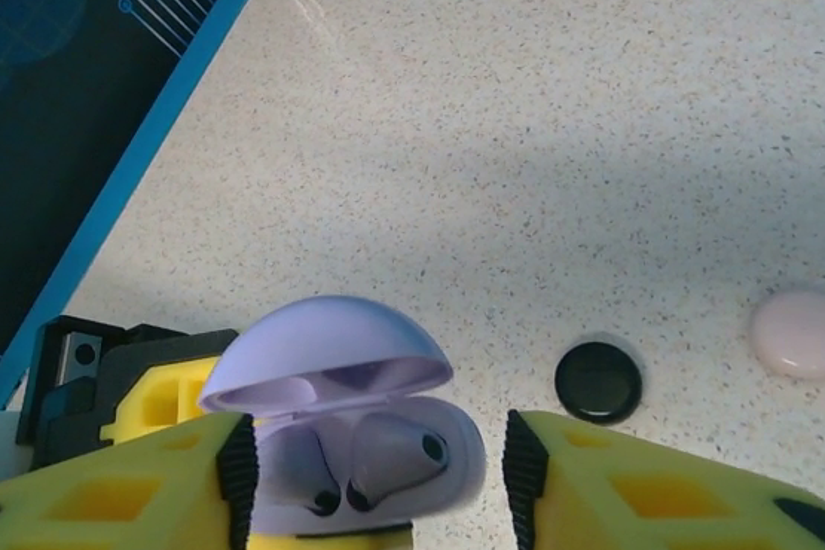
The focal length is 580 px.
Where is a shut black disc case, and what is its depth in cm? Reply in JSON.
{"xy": [598, 382], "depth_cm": 33.8}
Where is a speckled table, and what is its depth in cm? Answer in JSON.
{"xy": [562, 115], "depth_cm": 45.5}
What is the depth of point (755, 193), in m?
0.36
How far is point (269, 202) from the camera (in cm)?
56.0
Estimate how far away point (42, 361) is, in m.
0.16
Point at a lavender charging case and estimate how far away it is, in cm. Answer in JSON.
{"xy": [466, 464], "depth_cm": 10.2}
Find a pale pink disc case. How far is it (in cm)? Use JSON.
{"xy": [797, 333], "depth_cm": 30.3}
